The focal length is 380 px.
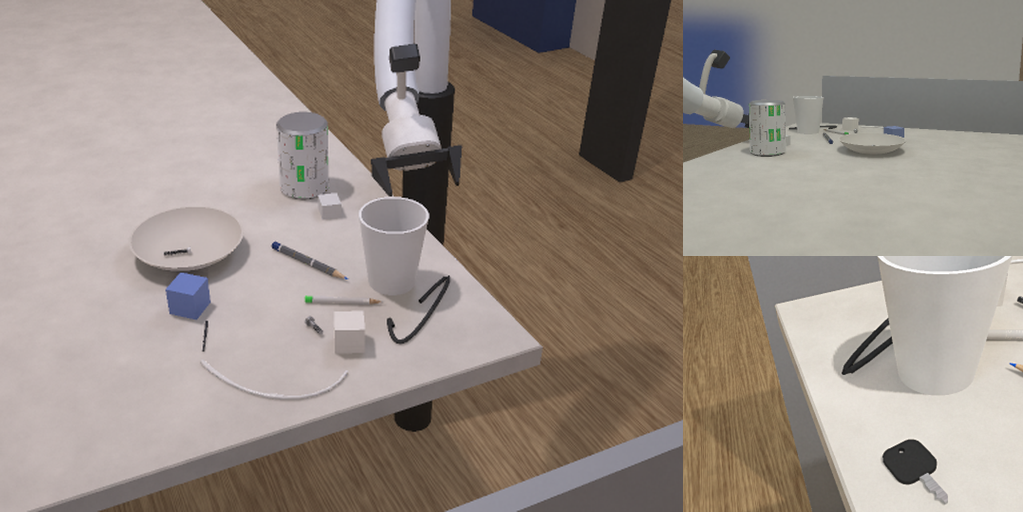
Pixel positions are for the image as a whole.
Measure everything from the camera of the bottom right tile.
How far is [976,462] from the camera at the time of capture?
0.757ft

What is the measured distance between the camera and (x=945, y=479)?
22.3cm

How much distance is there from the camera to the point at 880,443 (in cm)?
24.9

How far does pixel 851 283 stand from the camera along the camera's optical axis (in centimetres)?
71.2

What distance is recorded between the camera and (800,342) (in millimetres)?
352

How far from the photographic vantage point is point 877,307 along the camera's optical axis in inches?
15.44

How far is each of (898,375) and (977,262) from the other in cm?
10.0

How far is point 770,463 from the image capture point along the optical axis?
51.94 inches

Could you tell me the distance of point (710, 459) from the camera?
135.8 cm

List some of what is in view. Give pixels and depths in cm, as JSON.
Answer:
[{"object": "key", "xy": [913, 466], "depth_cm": 22.8}, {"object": "cup", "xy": [941, 303], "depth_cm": 22.2}]

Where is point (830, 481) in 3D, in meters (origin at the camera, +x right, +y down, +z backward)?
(-0.061, 0.262, -1.032)

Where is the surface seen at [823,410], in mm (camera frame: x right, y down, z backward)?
(-21, 19, -277)
